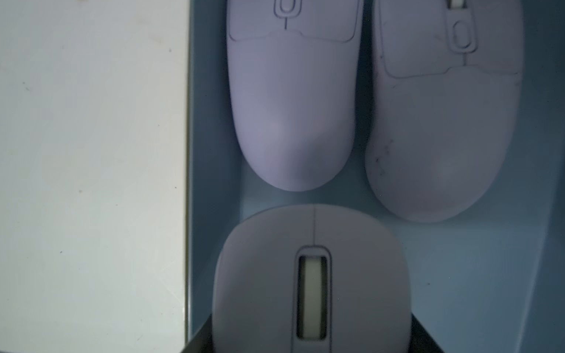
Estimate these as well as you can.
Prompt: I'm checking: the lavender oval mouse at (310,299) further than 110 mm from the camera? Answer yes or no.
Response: no

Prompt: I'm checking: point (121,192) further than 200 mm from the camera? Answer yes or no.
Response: no

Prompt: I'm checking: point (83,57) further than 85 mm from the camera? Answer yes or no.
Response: yes

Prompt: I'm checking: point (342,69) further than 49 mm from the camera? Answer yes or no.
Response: yes

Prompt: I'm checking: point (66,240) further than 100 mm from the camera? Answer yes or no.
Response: yes

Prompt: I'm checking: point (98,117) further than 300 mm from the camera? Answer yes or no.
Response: no

